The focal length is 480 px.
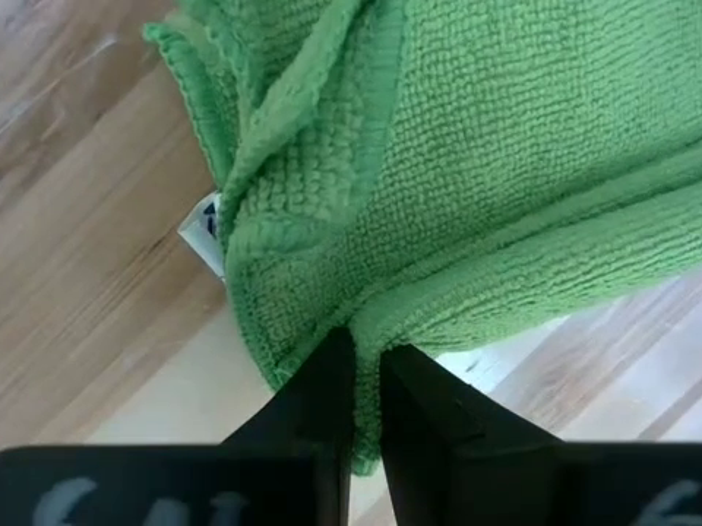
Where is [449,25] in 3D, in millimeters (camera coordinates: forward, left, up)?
(100, -20, 49)

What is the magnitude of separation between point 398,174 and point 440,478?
0.214ft

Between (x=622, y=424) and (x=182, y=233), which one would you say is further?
(x=622, y=424)

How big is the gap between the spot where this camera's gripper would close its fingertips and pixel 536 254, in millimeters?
49

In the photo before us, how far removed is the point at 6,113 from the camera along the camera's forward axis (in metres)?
0.071

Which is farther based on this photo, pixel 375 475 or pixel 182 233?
pixel 375 475

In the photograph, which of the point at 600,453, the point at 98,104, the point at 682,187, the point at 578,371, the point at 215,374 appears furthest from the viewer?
the point at 578,371

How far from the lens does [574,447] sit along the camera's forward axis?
0.119ft

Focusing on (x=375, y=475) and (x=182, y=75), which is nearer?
(x=182, y=75)

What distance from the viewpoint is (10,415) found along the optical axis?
92 millimetres

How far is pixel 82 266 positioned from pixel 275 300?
3.9 centimetres

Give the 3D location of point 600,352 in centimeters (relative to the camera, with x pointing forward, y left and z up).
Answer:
(16.3, -8.2, -3.0)

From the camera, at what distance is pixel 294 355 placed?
0.353ft

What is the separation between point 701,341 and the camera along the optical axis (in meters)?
0.184

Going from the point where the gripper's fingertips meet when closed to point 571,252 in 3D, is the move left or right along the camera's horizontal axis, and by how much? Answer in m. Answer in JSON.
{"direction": "right", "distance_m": 0.052}

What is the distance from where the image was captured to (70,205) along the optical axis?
0.264 feet

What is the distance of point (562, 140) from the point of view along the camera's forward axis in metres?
0.121

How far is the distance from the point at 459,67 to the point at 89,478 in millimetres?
101

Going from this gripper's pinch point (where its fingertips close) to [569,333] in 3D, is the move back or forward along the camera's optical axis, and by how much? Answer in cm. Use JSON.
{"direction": "forward", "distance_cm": 4.2}

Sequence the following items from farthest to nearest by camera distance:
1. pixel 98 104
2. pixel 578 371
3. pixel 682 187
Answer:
pixel 578 371 → pixel 682 187 → pixel 98 104

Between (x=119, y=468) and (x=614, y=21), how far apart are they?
0.135 metres

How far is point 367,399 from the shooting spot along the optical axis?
9.8cm

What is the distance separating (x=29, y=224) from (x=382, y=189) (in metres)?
0.069

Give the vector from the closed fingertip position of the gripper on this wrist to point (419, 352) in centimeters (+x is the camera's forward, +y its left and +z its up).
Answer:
(-1.9, -1.1, 0.3)

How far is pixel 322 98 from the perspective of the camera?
93mm

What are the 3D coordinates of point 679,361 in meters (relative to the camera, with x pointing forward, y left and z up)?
(0.185, -0.122, -0.037)

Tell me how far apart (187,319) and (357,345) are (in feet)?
0.120
